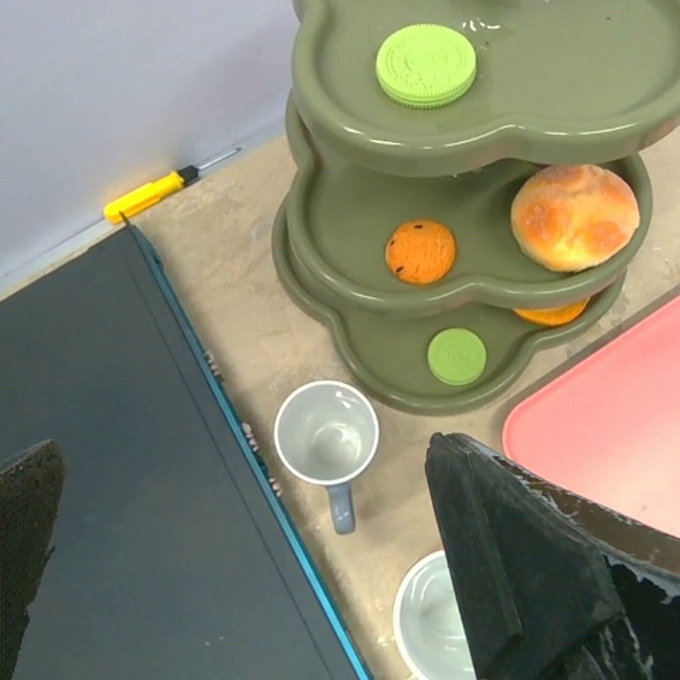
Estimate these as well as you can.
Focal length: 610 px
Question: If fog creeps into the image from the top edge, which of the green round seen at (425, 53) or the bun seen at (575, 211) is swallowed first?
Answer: The green round

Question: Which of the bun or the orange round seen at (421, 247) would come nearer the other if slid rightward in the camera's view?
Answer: The orange round

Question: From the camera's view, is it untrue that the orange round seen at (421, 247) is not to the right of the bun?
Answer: No

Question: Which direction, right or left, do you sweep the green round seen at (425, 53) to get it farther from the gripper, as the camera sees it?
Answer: Right

